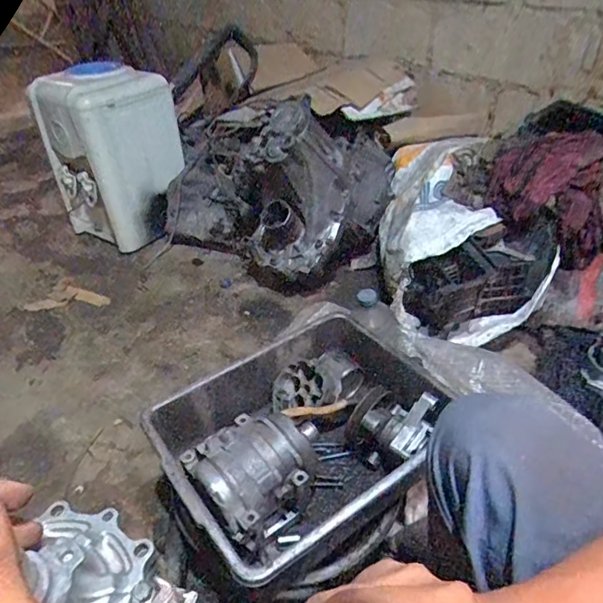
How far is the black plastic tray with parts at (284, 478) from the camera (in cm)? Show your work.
Edge pixels: (190, 524), (447, 392)
Physical span ≈ 43.8 cm
Span in pixels = √((447 − 190)² + (524 − 392)²) = 289 px
Focal length ≈ 480 px
Distance = focal length × physical span / span in pixels = 480 × 43.8 / 289 = 72.7 cm
